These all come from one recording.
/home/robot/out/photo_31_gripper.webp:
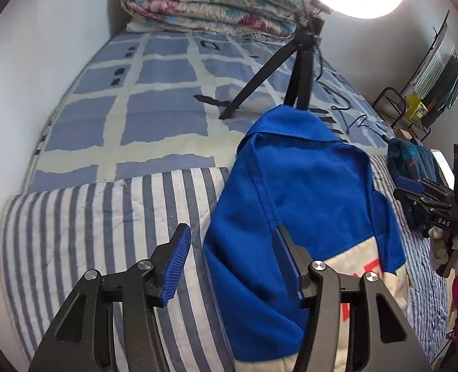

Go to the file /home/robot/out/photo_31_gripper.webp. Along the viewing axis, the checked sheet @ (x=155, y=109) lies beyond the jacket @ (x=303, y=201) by 2.3 inches.
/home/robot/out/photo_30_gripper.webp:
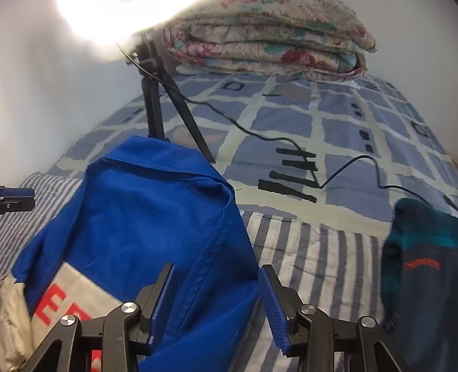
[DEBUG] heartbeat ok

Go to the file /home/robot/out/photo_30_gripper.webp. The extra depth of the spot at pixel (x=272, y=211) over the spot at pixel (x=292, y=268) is 2.3 inches.
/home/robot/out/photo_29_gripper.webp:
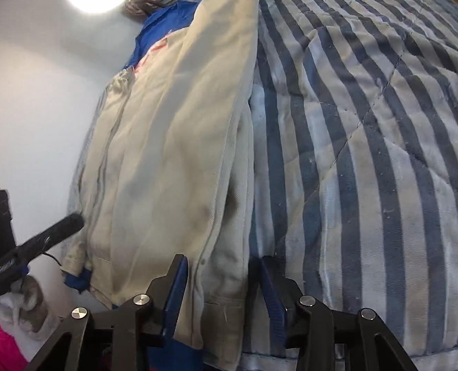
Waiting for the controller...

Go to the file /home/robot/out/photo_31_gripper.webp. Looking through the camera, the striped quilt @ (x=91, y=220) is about 5.4 inches away.
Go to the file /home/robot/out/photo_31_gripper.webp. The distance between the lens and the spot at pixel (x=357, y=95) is 24.2 inches.
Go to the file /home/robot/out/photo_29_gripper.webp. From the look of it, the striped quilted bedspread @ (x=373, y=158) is 4.2 inches from the camera.
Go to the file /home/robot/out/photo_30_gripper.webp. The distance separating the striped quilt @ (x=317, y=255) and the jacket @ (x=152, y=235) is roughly 6.7 inches.
